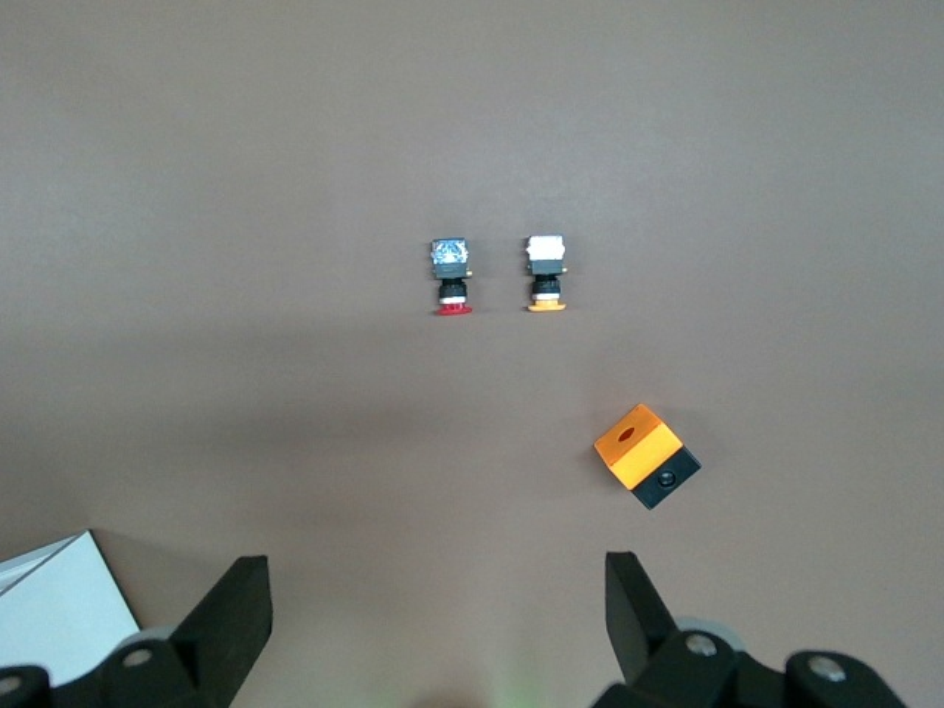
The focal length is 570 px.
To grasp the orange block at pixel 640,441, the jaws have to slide right.
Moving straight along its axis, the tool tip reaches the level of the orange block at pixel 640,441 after 39.8 centimeters.
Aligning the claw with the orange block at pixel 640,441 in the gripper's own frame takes 18.0 centimeters to the right and 7.2 centimeters down.
